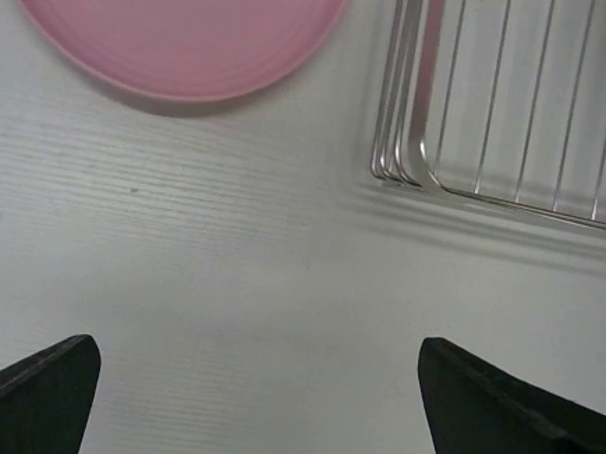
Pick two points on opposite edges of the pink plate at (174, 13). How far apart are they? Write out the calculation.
Real size ~ 16.5 cm
Edges: (36, 22), (335, 22)
Size in the image = 335 - 36 = 299 px
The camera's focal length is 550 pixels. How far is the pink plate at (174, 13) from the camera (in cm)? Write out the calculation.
Depth = focal length * real size / size in the image = 550 * 16.5 / 299 = 30.4 cm
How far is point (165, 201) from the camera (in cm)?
31.9
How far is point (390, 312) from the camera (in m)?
0.355
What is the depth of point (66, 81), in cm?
30.2
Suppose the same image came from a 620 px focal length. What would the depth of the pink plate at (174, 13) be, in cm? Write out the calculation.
Depth = focal length * real size / size in the image = 620 * 16.5 / 299 = 34.2 cm
